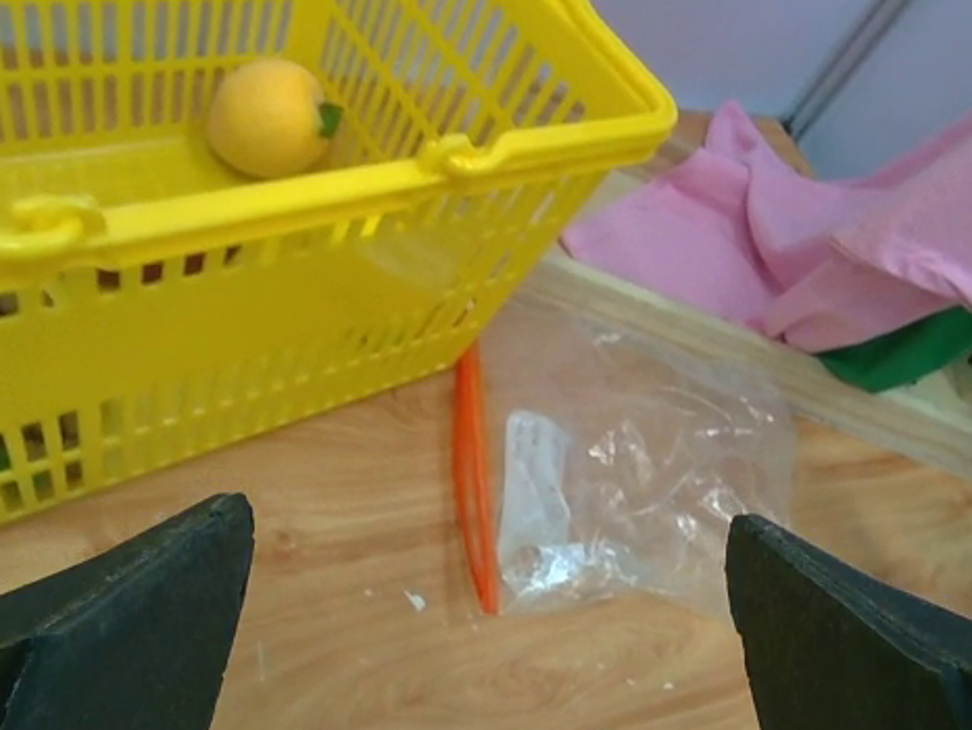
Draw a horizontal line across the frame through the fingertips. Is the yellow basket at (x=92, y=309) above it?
yes
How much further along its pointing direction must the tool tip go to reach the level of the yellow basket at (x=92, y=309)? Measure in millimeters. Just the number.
132
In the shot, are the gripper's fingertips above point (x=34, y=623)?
yes
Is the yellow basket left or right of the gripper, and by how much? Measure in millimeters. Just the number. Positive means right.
-144
